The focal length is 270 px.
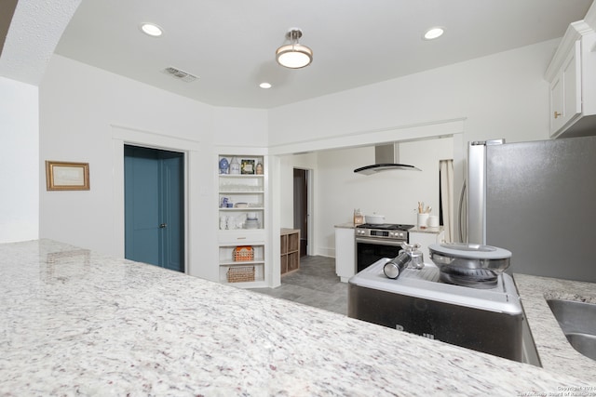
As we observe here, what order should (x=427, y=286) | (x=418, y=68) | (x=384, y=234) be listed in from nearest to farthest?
1. (x=427, y=286)
2. (x=418, y=68)
3. (x=384, y=234)

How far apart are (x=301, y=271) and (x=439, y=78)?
3.71m

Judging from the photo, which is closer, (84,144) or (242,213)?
(84,144)

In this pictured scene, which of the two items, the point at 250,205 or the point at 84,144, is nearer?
the point at 84,144

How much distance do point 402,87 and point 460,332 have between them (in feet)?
8.41

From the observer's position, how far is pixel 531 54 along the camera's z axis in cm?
227

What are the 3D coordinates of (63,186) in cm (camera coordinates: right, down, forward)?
(-216, -11, 244)

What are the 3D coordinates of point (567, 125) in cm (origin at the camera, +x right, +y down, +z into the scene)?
(178, -49, 175)

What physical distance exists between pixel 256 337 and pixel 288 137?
11.5 ft

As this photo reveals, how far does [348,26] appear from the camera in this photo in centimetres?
202

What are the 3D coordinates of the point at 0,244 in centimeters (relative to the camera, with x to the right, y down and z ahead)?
(-147, 23, 131)

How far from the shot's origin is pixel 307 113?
141 inches

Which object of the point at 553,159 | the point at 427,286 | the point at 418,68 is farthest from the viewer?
the point at 418,68

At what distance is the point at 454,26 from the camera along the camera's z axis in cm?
202

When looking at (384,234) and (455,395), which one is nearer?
(455,395)

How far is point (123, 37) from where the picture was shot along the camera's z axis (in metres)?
2.16

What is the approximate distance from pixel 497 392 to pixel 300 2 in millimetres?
2110

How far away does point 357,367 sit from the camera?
38 centimetres

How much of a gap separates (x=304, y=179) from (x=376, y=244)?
2720 millimetres

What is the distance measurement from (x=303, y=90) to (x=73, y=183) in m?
2.60

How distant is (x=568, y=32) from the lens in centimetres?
163

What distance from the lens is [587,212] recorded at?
144cm

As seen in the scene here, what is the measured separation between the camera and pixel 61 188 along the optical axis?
7.97 ft
